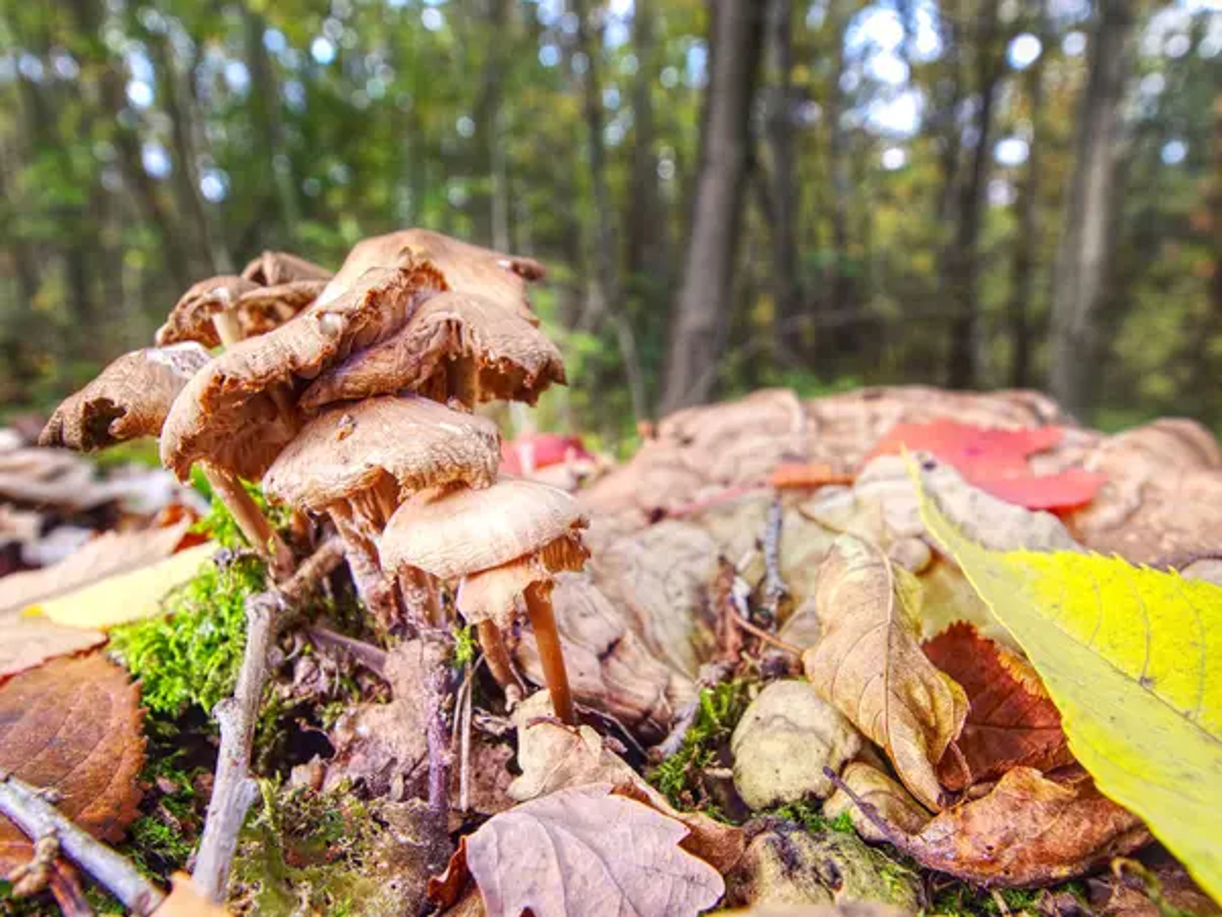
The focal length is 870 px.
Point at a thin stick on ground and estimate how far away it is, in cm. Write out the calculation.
Pixel: (245, 718)
Opposite edges: (200, 889), (326, 543)
Apparent span = sqrt((326 - 200)**2 + (889 - 543)**2) = 368 px
Physical span ~ 5.7 cm
Depth = focal length * physical span / apparent span = 870 * 5.7 / 368 = 13.5 cm
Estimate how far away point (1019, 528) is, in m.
0.19
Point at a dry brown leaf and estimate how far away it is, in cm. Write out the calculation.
Pixel: (882, 665)
Opposite edges: (836, 543), (939, 807)
Apparent span = sqrt((939 - 836)**2 + (807 - 543)**2) = 283 px
Physical span ~ 4.8 cm
Depth = focal length * physical span / apparent span = 870 * 4.8 / 283 = 14.8 cm
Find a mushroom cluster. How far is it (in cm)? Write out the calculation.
Pixel: (365, 430)
Opposite edges: (186, 296), (573, 569)
Apparent span = sqrt((573 - 186)**2 + (569 - 296)**2) = 474 px
Physical span ~ 8.0 cm
Depth = focal length * physical span / apparent span = 870 * 8.0 / 474 = 14.7 cm
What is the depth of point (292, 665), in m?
0.17
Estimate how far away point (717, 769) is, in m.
0.16
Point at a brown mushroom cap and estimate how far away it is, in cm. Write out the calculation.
Pixel: (282, 365)
Opposite edges: (163, 463), (428, 265)
Apparent span = sqrt((428 - 163)**2 + (463 - 265)**2) = 331 px
Physical span ~ 5.3 cm
Depth = focal length * physical span / apparent span = 870 * 5.3 / 331 = 13.9 cm
